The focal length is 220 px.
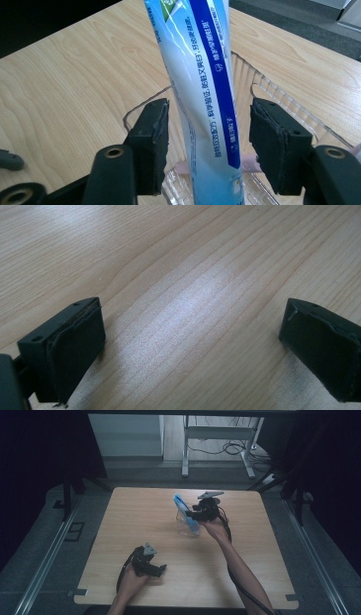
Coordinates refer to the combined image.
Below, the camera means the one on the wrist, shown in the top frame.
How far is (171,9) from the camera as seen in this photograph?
4.24 inches

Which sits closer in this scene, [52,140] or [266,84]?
[266,84]

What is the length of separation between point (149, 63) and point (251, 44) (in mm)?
163

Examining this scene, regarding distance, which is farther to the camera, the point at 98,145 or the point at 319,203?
the point at 98,145

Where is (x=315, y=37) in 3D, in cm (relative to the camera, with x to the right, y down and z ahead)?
(78.8, -38.2, 121.2)

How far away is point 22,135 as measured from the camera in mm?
280

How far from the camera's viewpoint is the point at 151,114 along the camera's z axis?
0.294 feet

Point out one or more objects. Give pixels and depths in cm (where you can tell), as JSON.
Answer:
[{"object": "blue-and-white toothpaste tube", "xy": [205, 83], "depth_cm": 11.5}, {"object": "clear plastic container", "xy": [258, 193]}]

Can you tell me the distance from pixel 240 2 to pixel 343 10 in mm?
644

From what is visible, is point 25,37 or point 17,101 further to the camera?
point 25,37

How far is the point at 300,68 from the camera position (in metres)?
0.287

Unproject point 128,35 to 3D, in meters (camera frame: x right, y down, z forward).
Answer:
(-0.090, -0.119, 0.386)

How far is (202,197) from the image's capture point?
139mm

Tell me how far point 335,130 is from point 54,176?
1.018 ft

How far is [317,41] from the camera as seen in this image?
1190 millimetres

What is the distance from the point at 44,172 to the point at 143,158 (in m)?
0.226

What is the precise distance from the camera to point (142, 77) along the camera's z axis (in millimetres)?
315

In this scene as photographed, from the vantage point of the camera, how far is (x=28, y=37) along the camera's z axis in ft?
1.759
